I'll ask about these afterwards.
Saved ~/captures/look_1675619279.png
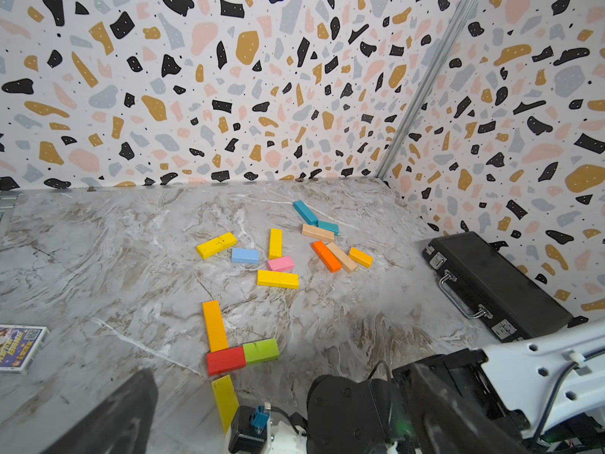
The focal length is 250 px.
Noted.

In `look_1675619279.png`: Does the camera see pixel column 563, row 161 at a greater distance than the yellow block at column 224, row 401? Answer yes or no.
Yes.
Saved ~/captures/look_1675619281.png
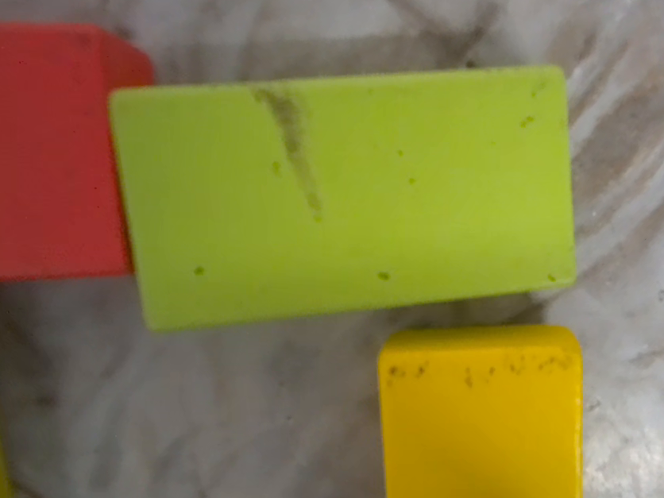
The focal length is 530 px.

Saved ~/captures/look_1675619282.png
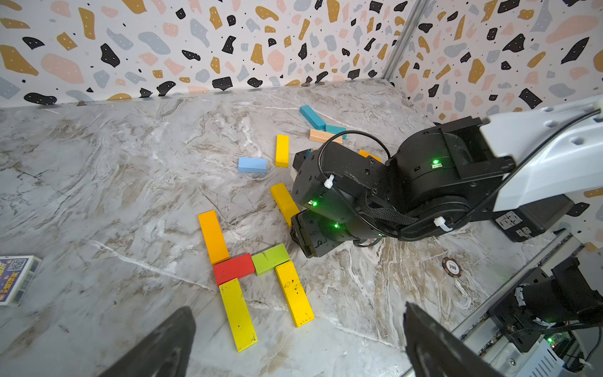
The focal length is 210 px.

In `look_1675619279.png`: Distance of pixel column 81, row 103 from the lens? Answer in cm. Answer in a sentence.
Pixel column 81, row 103 sits about 50.3 cm away.
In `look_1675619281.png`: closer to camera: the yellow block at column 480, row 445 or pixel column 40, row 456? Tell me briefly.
Going with the yellow block at column 480, row 445.
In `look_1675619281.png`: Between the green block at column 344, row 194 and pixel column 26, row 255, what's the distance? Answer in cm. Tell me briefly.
Approximately 4.0 cm.
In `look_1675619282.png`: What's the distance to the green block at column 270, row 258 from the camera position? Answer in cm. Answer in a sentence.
That's 35.7 cm.
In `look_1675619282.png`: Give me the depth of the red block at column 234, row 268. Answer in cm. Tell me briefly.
Looks like 33.7 cm.
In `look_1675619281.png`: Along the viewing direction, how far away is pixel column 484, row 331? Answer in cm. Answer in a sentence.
I'd estimate 7.8 cm.
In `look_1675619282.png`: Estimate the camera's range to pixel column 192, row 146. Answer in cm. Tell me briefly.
About 47.0 cm from the camera.
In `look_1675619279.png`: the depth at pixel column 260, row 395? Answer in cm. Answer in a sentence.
It's about 38.8 cm away.
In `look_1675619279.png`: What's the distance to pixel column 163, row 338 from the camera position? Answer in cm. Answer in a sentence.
I'd say 40.3 cm.
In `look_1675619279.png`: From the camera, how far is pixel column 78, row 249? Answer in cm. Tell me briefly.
Depth: 46.9 cm.
